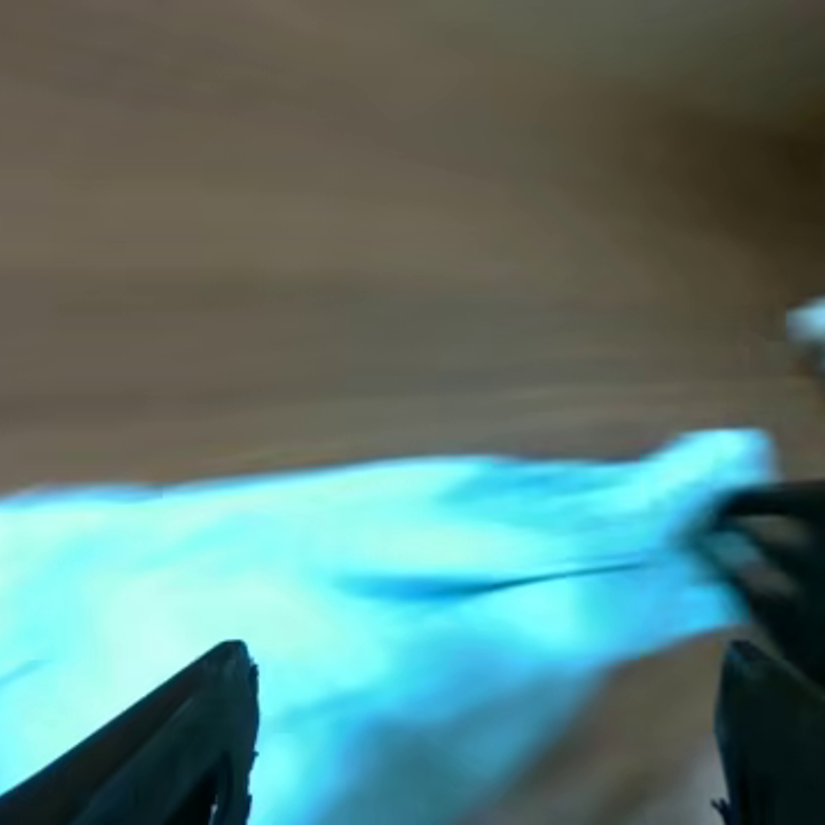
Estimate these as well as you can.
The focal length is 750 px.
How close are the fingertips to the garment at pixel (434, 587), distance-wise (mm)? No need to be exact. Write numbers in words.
one hundred forty-nine millimetres
